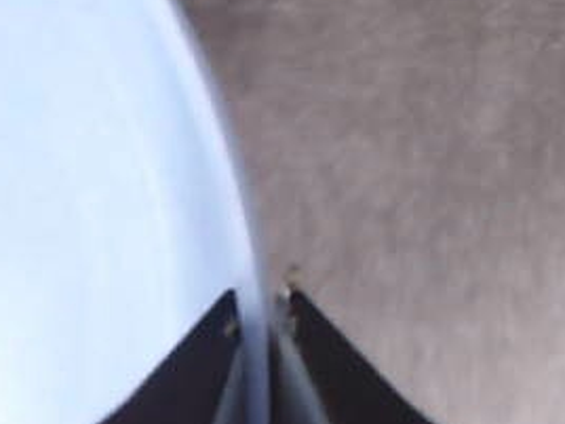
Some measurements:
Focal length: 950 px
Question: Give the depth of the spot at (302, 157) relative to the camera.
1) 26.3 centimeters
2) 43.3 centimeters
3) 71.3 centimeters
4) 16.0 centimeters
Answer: 1) 26.3 centimeters

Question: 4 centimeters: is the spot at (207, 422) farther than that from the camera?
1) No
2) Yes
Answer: 2) Yes

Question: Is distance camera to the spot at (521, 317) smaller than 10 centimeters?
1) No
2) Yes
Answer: 1) No

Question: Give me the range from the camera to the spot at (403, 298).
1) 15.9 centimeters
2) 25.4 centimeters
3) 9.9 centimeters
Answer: 2) 25.4 centimeters

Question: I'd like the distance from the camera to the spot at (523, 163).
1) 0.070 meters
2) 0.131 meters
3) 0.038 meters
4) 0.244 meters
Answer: 4) 0.244 meters

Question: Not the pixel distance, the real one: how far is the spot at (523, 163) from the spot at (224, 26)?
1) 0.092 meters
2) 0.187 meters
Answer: 1) 0.092 meters

